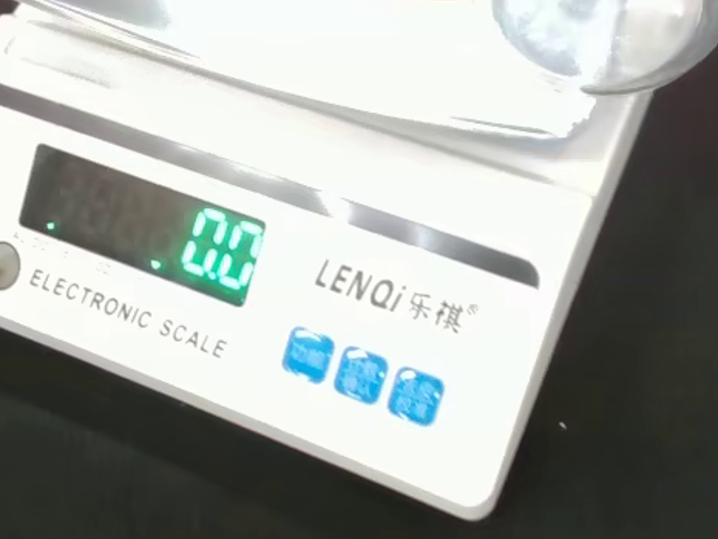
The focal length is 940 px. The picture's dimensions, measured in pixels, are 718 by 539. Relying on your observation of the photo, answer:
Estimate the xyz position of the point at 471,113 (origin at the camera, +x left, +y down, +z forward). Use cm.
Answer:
(-3.0, -4.1, 25.2)

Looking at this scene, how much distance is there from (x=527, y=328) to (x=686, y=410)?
0.066 metres

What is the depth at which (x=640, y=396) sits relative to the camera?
279 millimetres

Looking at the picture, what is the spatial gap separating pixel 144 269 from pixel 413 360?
0.084 meters

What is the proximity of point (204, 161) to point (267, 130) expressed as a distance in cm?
2.0

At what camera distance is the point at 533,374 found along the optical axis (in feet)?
0.800

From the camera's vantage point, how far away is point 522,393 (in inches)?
9.60

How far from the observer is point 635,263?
29.7 cm

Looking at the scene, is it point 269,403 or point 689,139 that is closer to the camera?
point 269,403

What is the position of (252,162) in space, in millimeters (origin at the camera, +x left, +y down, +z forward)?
(30, -30, 267)

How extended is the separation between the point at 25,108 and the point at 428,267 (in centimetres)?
13.2

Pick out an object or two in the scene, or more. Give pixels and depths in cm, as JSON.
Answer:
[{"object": "balance", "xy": [263, 291], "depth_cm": 26.5}]

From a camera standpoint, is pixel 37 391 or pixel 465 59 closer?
pixel 465 59

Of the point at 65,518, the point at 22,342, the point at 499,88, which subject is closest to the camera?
the point at 499,88

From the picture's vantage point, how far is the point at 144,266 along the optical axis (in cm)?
27.6

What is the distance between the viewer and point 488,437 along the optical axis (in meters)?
0.247

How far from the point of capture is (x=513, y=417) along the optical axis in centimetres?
24.5

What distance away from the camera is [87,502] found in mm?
279
